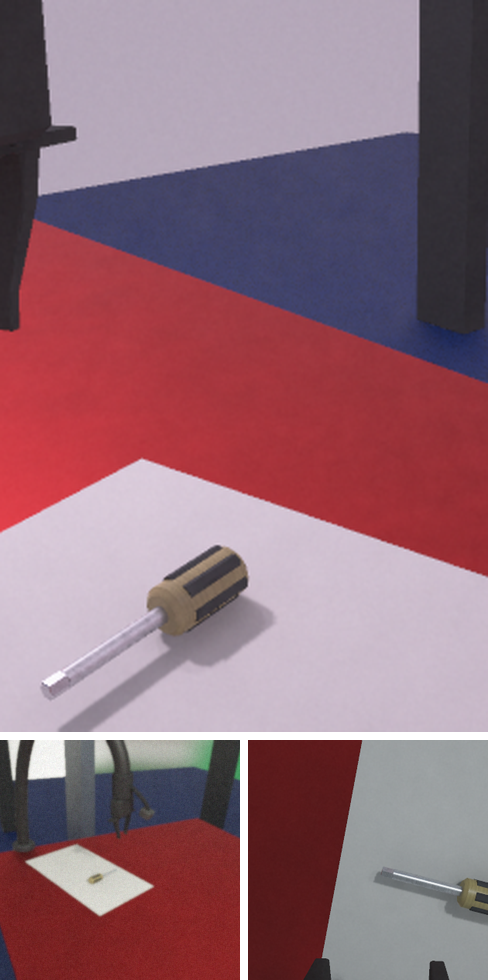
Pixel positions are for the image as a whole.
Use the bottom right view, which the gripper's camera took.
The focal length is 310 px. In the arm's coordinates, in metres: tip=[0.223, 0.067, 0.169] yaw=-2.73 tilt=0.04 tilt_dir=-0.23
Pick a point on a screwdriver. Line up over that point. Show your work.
Screwdriver: at (469, 893)
Where the gripper would land: (404, 834)
Offset right in the image ~ 0.055 m
Offset up in the image ~ -0.041 m
Image right, in the arm's axes = (cos(yaw), sin(yaw)) = (cos(-2.73), sin(-2.73)) = (-0.916, -0.400)
Image up, in the arm's axes = (-sin(yaw), cos(yaw)) = (0.400, -0.916)
Move = offset right * image right + offset up * image up = 0.055 * (-0.916, -0.400) + (-0.041) * (0.400, -0.916) = (-0.067, 0.016) m
Target = tip + move = (0.223, 0.067) + (-0.067, 0.016) = (0.156, 0.083) m
Length of the move = sqrt((-0.067)**2 + 0.016**2) = 0.069 m
Lined up before moving (within 0.02 m)? 0.069 >= 0.02, so no
